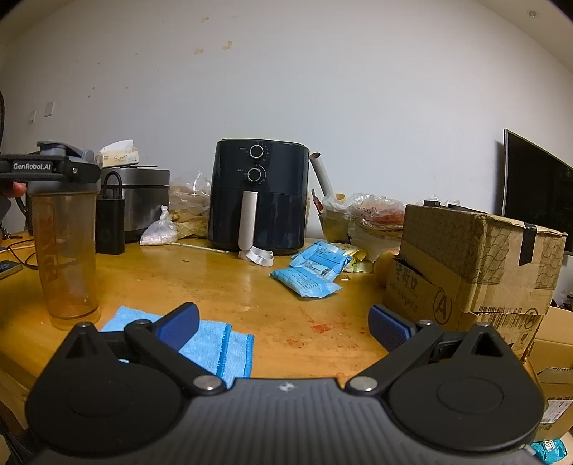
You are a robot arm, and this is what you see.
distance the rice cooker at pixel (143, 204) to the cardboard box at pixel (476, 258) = 0.737 meters
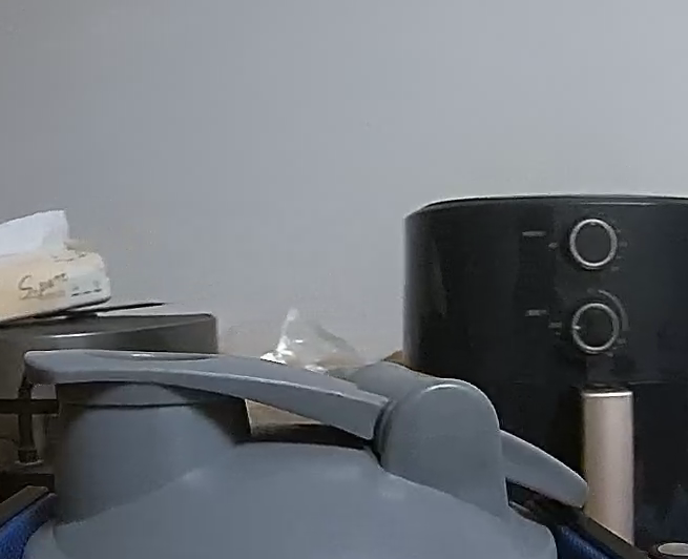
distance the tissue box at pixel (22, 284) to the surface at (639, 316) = 0.447 meters
